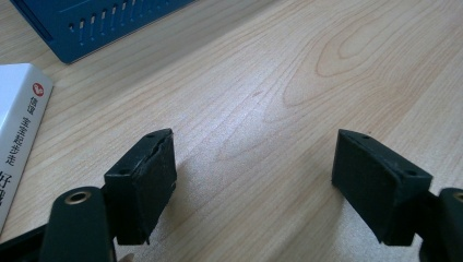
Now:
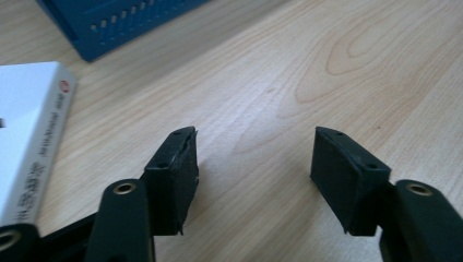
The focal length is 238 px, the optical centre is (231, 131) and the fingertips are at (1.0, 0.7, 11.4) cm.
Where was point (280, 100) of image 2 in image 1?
[267, 104]
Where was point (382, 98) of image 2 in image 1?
[374, 102]
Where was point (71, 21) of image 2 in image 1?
[45, 20]
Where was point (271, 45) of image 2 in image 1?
[259, 46]
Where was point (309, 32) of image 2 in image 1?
[299, 32]
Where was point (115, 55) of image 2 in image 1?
[95, 56]
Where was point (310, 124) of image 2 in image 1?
[297, 129]
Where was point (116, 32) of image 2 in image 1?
[96, 32]
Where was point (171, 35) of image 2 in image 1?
[156, 36]
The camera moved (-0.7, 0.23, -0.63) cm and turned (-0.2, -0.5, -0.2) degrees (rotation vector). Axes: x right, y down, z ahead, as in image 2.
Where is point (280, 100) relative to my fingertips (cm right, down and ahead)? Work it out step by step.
In image 1: (267, 104)
Lens distortion: small
Without the rotation = (267, 104) rotated by (0.2, 0.5, 0.2) degrees = (269, 103)
Parallax in x = 269 − 280 = -11 px
Pixels from centre = 269 − 231 = 38 px
Depth = (focal length × move right − pixels from centre × move ahead) / parallax = (238 × (-0.7) − 38 × (-0.63)) / (-11) = (-166.6 − (-23.94)) / (-11) = -142.66 / (-11) = 13.0 cm
Right of the camera = (x − centre x) × depth / focal length = (280 − 231) × 13.0 / 238 = 2.7 cm
Down from the camera = (y − centre y) × depth / focal length = (100 − 131) × 13.0 / 238 = -1.7 cm
Offset = (right, down, depth) − fingertips = (2.7, -1.7, 13.0) − (1.0, 0.7, 11.4) = (1.7, -2.4, 1.6) cm
If I closed now, would that point be between the fingertips? no
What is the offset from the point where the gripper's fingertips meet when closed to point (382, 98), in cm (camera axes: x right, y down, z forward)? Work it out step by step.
In image 1: (374, 102)
Lens distortion: small
Without the rotation = (374, 102) rotated by (0.2, 0.5, 0.2) degrees = (377, 102)
Parallax in x = 377 − 382 = -5 px, too small to triangulate
Estimated depth ≈ 13.0 cm
Right of the camera = (x − centre x) × depth / focal length = (382 − 231) × 13.0 / 238 = 8.2 cm
Down from the camera = (y − centre y) × depth / focal length = (98 − 131) × 13.0 / 238 = -1.8 cm
Offset = (right, down, depth) − fingertips = (8.2, -1.8, 13.0) − (1.0, 0.7, 11.4) = (7.2, -2.5, 1.6) cm
If I closed now, would that point be between the fingertips? no
